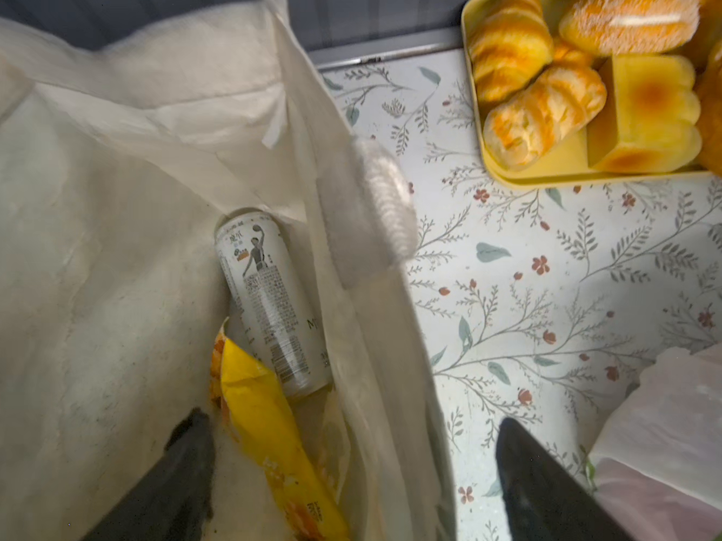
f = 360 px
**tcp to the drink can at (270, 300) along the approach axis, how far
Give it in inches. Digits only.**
6.9

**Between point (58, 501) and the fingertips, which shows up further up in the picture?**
the fingertips

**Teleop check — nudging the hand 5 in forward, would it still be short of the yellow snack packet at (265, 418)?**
no

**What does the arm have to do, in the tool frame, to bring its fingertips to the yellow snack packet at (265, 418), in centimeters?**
left: 5.0, then down: 10.1, then forward: 8.6

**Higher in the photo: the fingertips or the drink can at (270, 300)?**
the drink can at (270, 300)

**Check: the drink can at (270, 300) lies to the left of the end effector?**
yes

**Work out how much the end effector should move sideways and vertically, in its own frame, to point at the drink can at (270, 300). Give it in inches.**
left: 2.4, then down: 3.4

